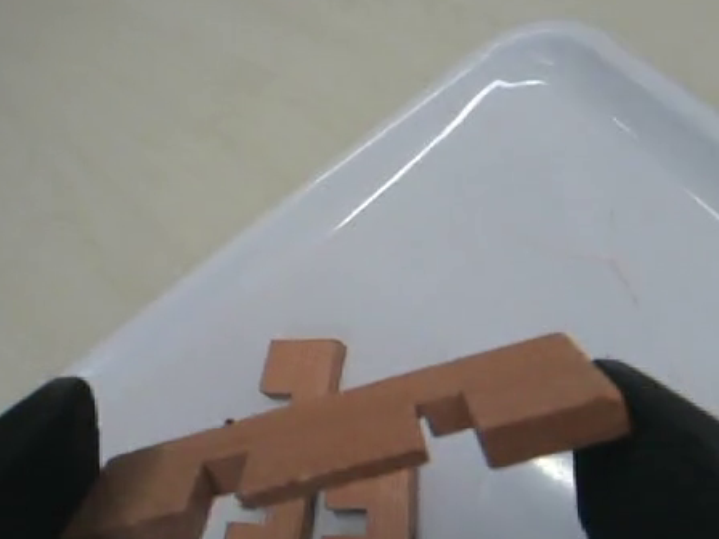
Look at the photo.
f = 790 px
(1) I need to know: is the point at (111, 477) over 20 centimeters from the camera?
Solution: no
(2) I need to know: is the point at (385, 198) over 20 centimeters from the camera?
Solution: yes
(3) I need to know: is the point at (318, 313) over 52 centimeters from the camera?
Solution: no
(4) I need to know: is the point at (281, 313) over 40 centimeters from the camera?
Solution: no
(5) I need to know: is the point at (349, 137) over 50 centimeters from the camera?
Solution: no
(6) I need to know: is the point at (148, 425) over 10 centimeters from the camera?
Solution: yes
